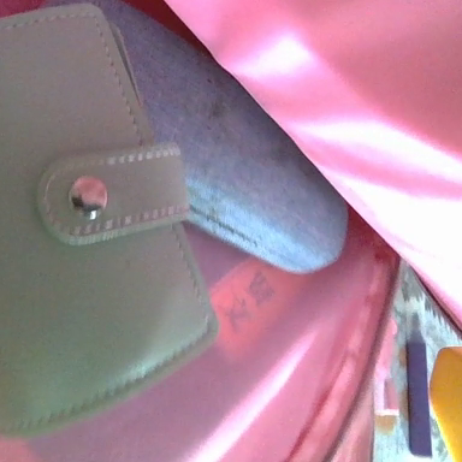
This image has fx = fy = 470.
The pale green wallet at 27,217: nearer than 30 mm to the end effector's fingertips?
=> No.
